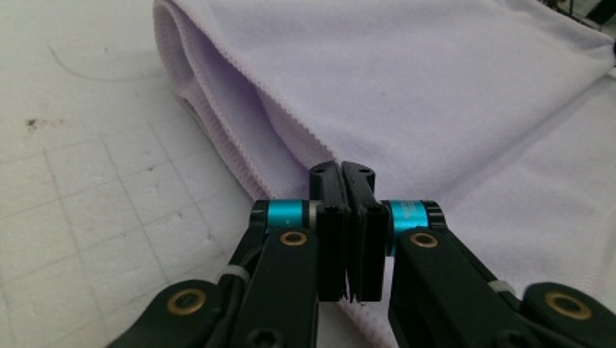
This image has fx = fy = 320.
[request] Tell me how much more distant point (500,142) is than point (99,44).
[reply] The depth of point (500,142) exceeds that of point (99,44) by 0.036 meters.
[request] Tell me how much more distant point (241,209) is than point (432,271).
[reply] The depth of point (241,209) exceeds that of point (432,271) by 0.065 meters.
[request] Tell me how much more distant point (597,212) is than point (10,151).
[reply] The depth of point (597,212) exceeds that of point (10,151) by 0.076 meters.
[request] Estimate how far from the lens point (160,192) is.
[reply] The distance from the camera to point (160,192) is 0.124 meters.
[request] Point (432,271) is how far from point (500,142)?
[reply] The distance of point (500,142) from point (432,271) is about 0.179 meters.
